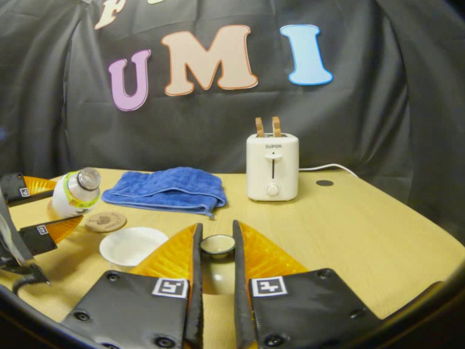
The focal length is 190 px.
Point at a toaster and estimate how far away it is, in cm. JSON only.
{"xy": [272, 167], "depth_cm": 42.3}
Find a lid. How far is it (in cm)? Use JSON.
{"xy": [218, 245], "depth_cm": 11.3}
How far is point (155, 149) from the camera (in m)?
0.835
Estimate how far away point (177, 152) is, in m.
0.818
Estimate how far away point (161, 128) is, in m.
0.814
